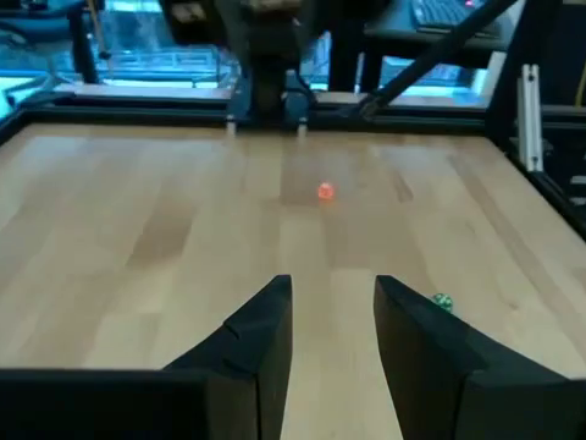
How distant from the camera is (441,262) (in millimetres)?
396

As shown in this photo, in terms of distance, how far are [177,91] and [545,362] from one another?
66.9 cm

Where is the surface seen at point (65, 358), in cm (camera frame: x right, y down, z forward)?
(-16.6, 10.1, 28.5)

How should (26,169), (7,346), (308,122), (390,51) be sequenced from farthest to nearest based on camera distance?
(390,51) → (308,122) → (26,169) → (7,346)

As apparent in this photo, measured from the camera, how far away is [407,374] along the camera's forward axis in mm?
82

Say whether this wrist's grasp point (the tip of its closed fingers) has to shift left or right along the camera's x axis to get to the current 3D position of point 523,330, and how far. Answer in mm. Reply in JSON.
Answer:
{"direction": "right", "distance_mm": 185}

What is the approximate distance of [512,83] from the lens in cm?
60.5

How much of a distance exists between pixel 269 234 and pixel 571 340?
28.7 centimetres

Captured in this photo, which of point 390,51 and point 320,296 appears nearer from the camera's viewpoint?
point 320,296

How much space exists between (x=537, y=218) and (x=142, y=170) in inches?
19.34

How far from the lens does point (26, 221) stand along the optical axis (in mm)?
408

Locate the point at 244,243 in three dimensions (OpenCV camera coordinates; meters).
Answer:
(-0.049, 0.024, 0.402)

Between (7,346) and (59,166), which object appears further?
(59,166)

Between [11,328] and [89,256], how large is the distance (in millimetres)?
90

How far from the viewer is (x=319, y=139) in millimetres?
611

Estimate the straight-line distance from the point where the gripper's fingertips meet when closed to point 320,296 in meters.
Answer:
0.25

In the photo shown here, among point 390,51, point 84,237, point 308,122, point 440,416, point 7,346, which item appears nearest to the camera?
point 440,416

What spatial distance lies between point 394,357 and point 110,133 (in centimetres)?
60.2

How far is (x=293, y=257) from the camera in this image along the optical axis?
389mm

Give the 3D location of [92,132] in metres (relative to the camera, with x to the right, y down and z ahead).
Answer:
(-0.300, -0.130, 0.588)

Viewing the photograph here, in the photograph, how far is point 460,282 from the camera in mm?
373

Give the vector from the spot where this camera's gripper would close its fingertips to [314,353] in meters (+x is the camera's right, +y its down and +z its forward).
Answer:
(0.006, 0.082, 0.192)

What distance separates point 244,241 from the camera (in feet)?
1.32

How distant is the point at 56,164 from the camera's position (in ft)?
1.67

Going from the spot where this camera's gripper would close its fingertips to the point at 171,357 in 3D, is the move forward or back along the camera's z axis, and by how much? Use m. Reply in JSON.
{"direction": "forward", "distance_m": 0.182}

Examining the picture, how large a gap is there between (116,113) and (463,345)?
656mm
